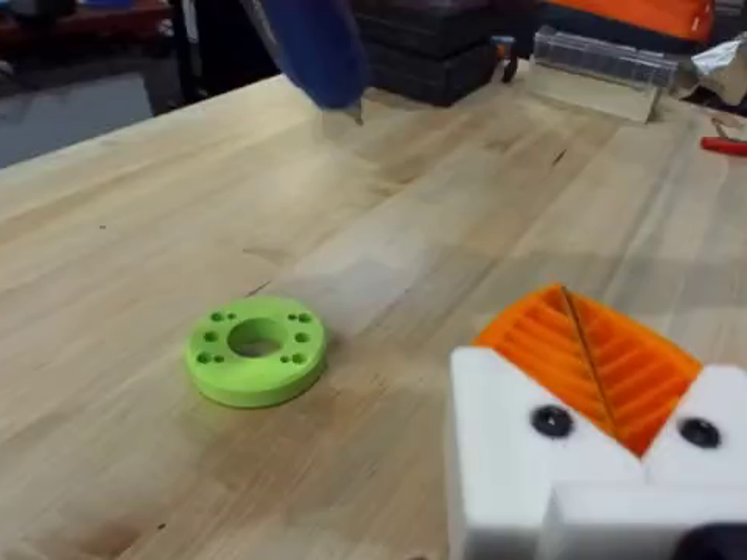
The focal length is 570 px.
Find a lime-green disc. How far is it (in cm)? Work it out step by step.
Position in the image: (259, 339)
Endpoints: (187, 352), (322, 352)
Size in the image = 322 - 187 = 135 px
Physical size ≈ 8.4 cm
Distance = focal length · physical size / size in the image = 570 · 8.4 / 135 = 35.5 cm
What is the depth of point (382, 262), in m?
0.484
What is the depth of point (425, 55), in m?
0.741
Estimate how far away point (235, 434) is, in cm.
33.4
